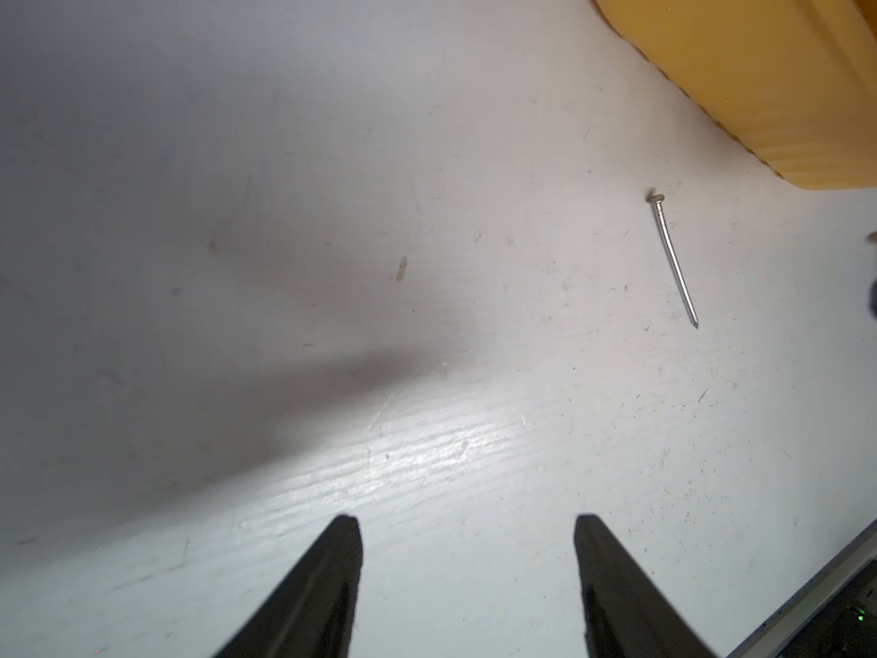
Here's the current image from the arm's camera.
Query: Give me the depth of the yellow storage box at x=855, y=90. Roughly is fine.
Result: 12 cm
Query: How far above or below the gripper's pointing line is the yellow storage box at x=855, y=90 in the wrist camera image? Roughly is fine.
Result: up: 10 cm
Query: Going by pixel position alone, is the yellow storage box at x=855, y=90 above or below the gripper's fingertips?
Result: above
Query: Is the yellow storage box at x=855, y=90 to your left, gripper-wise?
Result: no
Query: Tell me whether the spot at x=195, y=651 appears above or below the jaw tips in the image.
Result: below
